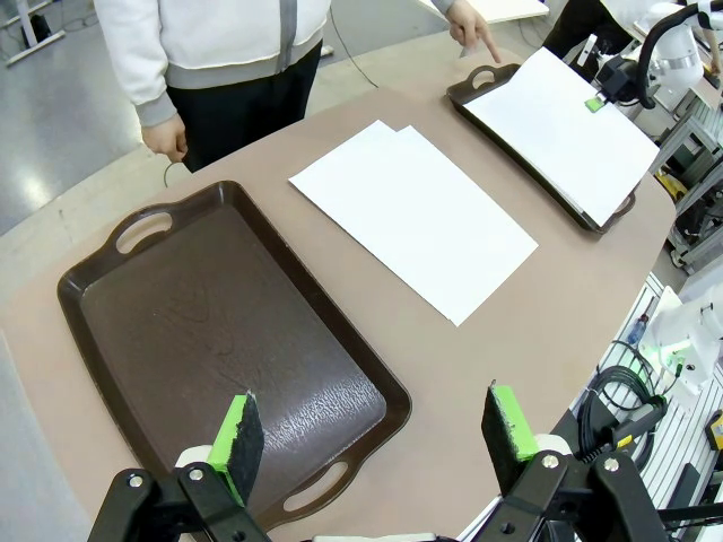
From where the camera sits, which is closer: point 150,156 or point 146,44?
point 146,44

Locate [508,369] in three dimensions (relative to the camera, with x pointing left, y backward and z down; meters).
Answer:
(-0.195, -0.507, 0.123)

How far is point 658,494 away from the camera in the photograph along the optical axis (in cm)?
59.0

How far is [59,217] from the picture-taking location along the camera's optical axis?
1.375m

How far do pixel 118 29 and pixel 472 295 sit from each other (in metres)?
0.644

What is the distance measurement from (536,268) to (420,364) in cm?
24.9

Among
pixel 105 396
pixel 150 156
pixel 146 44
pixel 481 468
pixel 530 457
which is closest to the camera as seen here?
pixel 530 457

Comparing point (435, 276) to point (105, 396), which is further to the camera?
point (435, 276)

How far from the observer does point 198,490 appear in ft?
0.269

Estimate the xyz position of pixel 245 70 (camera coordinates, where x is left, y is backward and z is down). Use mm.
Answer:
(205, -643, -366)

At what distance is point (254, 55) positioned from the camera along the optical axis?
616 mm

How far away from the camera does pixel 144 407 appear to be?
402mm

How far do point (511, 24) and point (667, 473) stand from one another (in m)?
3.356

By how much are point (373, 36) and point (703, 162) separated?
2.178 m

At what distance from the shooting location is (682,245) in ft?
5.977

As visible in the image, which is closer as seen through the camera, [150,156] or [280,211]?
[280,211]

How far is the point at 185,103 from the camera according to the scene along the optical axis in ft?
2.192

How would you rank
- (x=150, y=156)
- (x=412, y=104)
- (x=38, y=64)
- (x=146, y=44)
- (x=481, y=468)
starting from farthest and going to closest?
(x=38, y=64), (x=150, y=156), (x=412, y=104), (x=146, y=44), (x=481, y=468)

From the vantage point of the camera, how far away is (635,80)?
58.4 centimetres

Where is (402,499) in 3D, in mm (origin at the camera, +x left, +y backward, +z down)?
(-47, -414, 252)

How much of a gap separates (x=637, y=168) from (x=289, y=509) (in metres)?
0.760

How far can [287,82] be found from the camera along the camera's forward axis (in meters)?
0.738

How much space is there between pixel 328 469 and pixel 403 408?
109 millimetres
